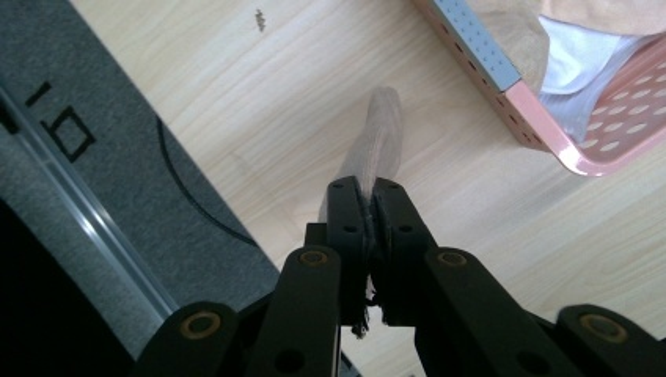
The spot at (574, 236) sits 25.8 cm from the camera.
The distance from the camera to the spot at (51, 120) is 94.2 cm.
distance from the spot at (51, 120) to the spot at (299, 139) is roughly 102.8 cm
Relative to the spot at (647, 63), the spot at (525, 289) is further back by 4.5 cm.
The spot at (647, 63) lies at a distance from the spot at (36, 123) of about 126.9 cm.
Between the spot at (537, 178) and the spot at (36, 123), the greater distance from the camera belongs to the spot at (36, 123).
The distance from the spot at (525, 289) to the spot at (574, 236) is 5.5 cm.
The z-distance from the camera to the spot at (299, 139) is 26.7 cm.
